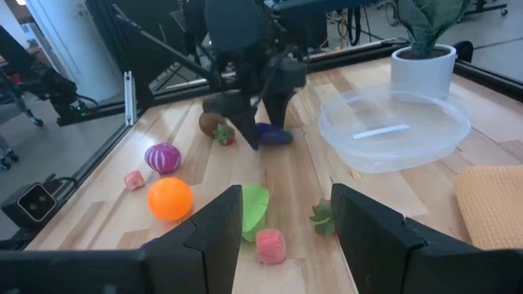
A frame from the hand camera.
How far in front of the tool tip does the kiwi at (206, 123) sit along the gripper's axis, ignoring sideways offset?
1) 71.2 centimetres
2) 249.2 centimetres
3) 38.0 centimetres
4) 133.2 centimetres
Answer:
3
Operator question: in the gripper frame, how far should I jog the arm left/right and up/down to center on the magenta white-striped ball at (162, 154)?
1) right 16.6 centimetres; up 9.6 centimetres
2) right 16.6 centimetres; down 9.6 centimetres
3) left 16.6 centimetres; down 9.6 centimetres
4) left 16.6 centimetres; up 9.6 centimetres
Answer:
3
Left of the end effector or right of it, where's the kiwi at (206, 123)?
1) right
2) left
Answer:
2
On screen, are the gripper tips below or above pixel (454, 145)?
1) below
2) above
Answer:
1
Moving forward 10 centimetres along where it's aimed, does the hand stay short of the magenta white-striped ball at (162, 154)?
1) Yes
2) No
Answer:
1
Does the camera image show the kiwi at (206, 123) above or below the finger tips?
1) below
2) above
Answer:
2
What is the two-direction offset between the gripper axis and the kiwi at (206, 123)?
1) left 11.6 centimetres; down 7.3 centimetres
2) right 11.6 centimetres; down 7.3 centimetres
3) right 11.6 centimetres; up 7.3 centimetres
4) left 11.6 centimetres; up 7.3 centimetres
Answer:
1
